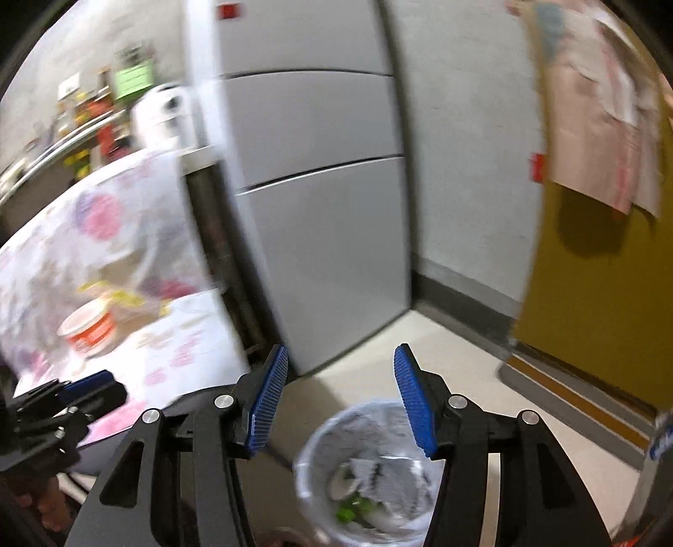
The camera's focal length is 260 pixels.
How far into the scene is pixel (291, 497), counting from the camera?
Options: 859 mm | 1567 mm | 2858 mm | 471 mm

471 mm

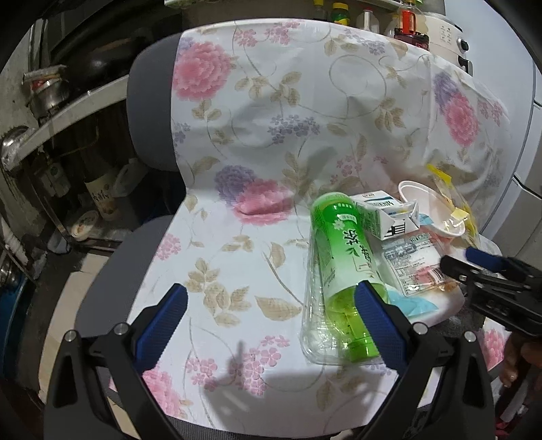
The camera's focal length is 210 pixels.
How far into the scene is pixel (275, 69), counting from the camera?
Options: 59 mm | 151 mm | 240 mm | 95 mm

240 mm

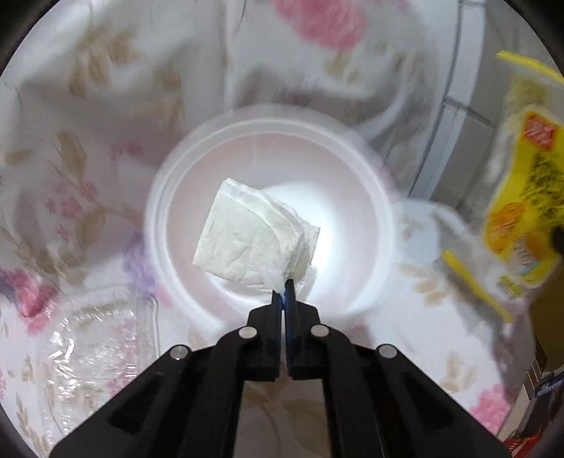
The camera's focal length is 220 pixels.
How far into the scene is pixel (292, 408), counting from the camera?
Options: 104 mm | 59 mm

104 mm

